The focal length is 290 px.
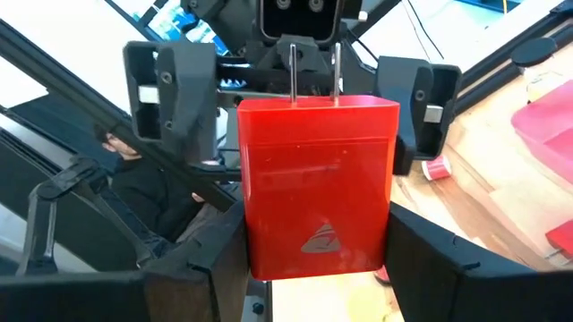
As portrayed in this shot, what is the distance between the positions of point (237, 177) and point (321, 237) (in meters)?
0.493

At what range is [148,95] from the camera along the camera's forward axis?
0.536ft

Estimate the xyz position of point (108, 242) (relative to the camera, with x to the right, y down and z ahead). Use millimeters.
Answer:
(-1461, 655, 2290)

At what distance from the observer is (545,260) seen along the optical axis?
314mm

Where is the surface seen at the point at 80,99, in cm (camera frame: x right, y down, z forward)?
(-33.7, -9.7, 45.6)

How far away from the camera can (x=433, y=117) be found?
0.167 metres

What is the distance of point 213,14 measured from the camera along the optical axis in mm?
215

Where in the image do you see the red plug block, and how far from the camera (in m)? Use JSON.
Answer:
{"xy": [315, 187], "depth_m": 0.082}

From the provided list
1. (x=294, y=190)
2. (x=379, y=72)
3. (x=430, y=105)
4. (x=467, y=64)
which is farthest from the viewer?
(x=467, y=64)

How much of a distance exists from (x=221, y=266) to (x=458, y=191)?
0.454m

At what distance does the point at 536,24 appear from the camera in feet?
1.690

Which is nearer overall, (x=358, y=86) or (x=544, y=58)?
(x=544, y=58)

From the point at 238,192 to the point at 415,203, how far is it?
13.61 inches

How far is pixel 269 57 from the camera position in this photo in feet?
0.546

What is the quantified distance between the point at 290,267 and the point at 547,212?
0.397 meters

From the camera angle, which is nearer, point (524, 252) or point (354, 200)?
point (354, 200)

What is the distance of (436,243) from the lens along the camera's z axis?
0.070 m

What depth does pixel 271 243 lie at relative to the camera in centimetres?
8.7
